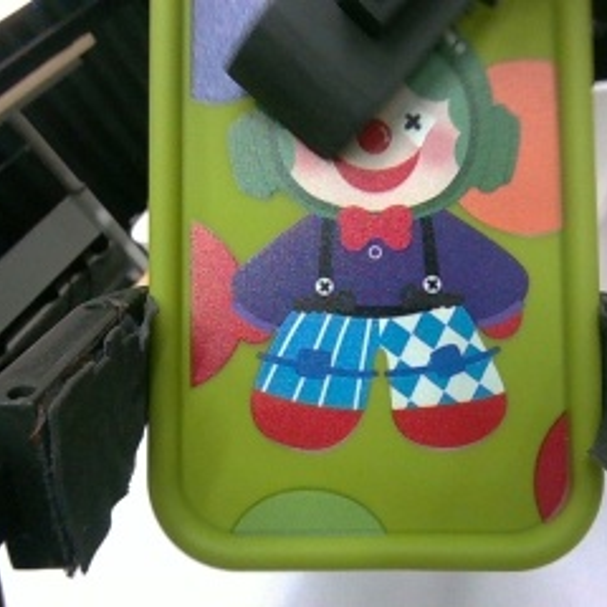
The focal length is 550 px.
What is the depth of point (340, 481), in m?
0.084
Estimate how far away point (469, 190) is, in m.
0.089
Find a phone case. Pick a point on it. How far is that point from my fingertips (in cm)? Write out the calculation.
Where the fingertips would meet: at (362, 340), depth ≈ 11.4 cm
Phone case: at (373, 416), depth ≈ 8.4 cm
Forward = object depth - fingertip depth = 8.4 - 11.4 = -3.0 cm
Right of the fingertips ≈ -0.1 cm
Down from the fingertips ≈ 1.0 cm
Distance = √(forward² + right² + down²) = √((-3.0)² + (-0.1)² + 1.0²) = 3.2 cm
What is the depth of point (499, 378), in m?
0.084
